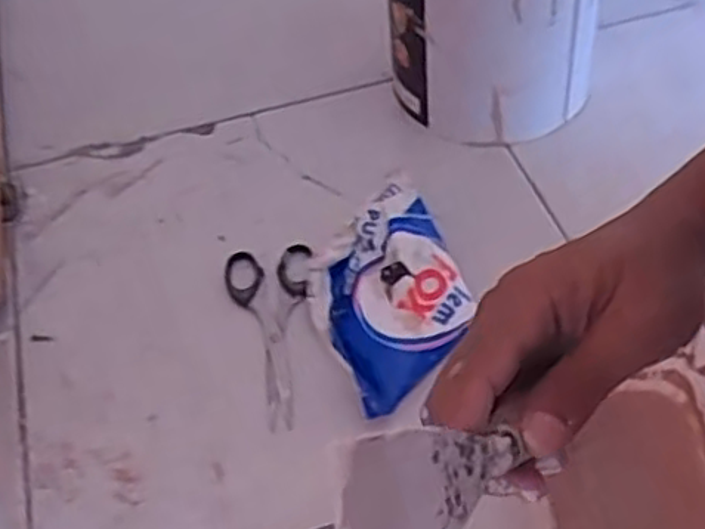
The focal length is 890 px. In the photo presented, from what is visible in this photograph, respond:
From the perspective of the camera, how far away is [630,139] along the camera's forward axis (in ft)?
2.532

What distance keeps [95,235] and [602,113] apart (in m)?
0.433

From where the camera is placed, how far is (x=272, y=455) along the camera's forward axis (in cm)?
55.6

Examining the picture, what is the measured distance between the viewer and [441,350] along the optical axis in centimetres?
58.2

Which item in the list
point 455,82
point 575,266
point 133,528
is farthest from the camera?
point 455,82

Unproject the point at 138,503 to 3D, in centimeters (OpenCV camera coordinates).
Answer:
(-13.0, 14.6, 54.4)

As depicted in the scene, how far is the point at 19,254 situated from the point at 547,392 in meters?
0.503

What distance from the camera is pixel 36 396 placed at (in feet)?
1.976

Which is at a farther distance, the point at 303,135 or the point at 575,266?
the point at 303,135

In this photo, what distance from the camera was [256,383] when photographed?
1.964 ft

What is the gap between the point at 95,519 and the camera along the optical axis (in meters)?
0.540

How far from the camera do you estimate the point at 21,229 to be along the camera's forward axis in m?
0.720

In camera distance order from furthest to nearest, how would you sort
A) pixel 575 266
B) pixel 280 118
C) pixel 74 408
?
pixel 280 118 > pixel 74 408 > pixel 575 266

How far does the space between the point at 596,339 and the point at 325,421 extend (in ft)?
0.918

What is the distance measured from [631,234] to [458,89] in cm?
37.5

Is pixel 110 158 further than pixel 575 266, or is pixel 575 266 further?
pixel 110 158

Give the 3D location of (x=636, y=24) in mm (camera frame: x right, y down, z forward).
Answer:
(261, -221, 818)

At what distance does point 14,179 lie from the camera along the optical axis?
2.475ft

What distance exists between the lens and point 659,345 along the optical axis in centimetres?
32.6

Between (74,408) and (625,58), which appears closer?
(74,408)

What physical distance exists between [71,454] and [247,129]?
32.7 centimetres

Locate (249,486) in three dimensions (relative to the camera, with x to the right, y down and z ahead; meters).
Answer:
(-0.063, 0.135, 0.540)

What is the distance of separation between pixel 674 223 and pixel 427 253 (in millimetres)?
265
